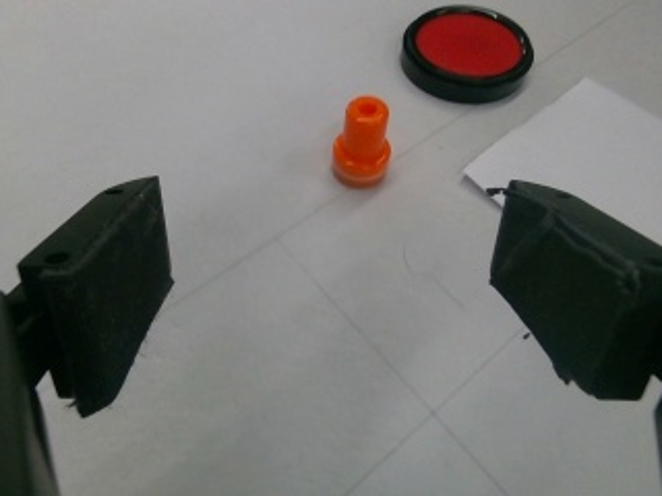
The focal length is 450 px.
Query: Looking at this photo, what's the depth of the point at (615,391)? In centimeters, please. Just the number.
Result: 8.1
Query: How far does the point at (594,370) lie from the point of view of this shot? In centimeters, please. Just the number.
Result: 8.0
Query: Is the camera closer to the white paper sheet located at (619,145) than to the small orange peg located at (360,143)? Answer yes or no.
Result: No
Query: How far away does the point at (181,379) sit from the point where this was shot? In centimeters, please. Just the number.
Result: 15.7
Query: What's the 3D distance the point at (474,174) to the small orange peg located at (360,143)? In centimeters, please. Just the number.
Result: 5.9
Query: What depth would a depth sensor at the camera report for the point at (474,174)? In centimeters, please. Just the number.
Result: 21.0
